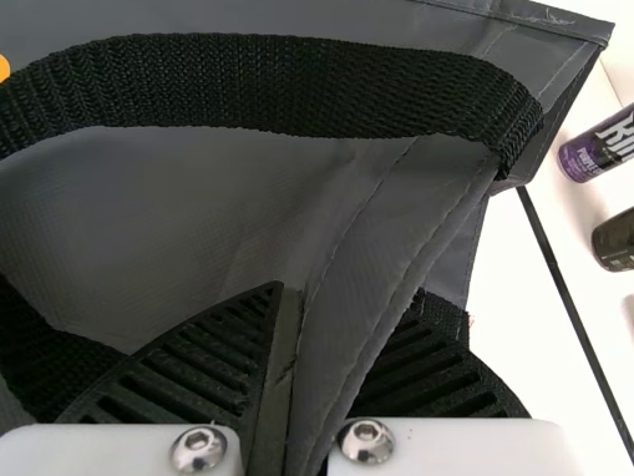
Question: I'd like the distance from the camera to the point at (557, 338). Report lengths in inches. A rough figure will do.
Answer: 20 inches

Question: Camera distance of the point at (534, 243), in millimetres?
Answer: 529 millimetres

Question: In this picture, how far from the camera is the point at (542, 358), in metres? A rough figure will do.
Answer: 0.48 metres

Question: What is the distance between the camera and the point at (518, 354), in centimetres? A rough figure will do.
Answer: 46 centimetres

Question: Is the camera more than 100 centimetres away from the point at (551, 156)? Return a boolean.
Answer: false

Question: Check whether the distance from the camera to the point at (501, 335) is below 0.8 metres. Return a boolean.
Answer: true

